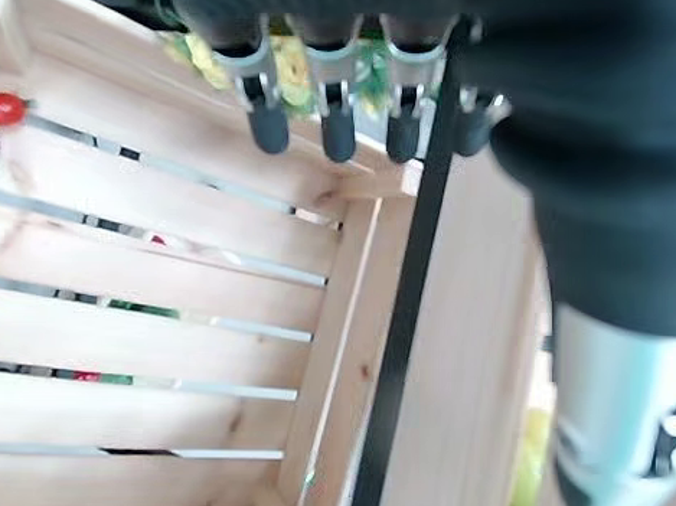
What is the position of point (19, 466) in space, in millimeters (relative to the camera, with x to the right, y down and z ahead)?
(-267, 181, 395)

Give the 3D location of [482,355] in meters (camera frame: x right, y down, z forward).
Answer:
(0.069, 0.049, 0.207)

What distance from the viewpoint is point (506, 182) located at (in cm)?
22.6

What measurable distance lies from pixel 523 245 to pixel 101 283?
0.367 meters

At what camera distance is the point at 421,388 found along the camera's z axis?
23.0 cm

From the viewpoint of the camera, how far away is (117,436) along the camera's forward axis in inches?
16.90

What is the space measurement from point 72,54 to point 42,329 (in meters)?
0.221

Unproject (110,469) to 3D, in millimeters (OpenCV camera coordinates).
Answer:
(-209, 201, 426)

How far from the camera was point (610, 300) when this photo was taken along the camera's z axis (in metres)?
0.062

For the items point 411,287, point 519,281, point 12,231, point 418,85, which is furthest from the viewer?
point 12,231

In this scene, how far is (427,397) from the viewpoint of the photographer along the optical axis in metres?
0.226

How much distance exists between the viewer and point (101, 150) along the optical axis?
42.1 centimetres

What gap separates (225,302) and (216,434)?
0.139 metres

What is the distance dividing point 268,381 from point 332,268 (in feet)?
0.473

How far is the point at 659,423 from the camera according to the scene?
0.220 feet

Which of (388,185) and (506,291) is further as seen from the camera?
(388,185)

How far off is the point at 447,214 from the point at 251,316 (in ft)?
0.951

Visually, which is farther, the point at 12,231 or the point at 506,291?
the point at 12,231

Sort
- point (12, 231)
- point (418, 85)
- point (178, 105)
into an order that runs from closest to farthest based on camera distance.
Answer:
point (418, 85)
point (12, 231)
point (178, 105)

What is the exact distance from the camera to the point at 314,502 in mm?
428

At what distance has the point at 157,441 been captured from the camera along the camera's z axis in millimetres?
445

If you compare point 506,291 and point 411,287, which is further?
point 411,287

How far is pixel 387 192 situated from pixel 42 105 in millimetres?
297
